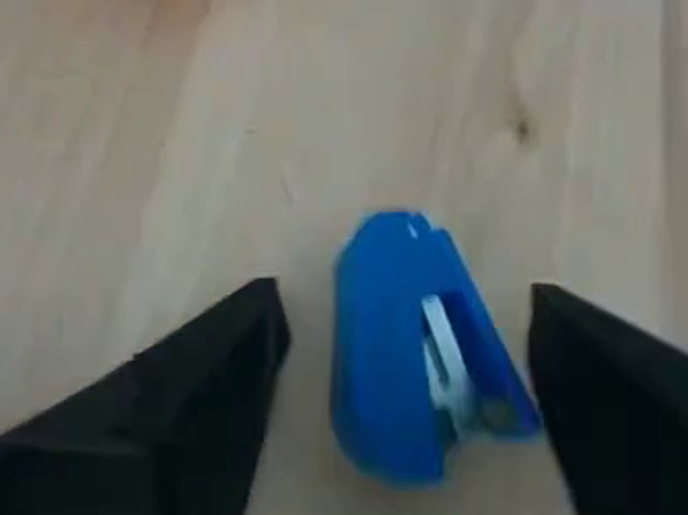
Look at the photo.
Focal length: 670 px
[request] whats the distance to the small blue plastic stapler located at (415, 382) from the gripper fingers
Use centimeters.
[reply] 2.1
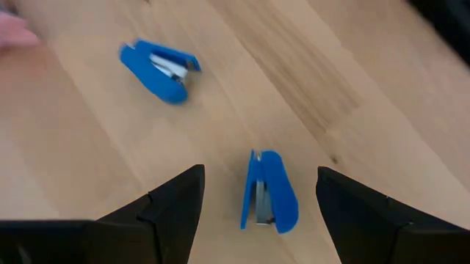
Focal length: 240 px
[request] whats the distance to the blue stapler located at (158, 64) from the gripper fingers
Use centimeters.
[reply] 7.7
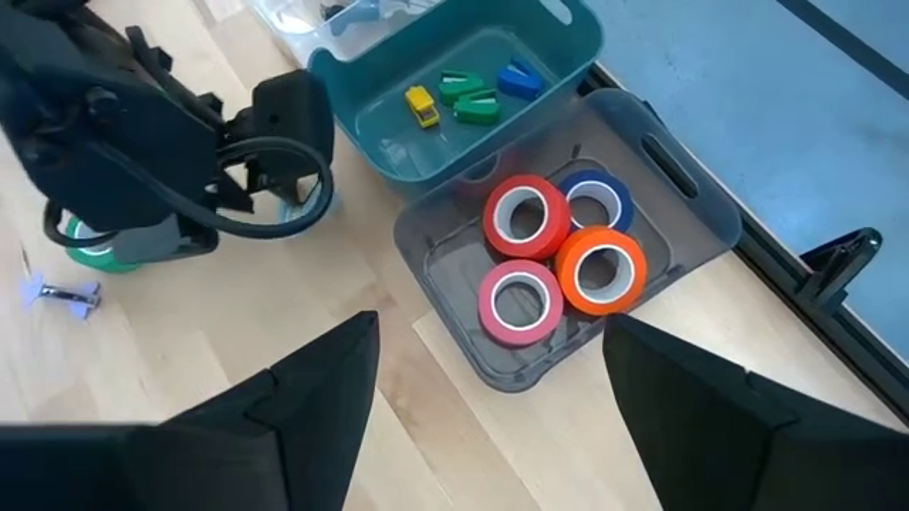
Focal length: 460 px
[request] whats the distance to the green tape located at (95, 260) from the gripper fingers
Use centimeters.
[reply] 39.9
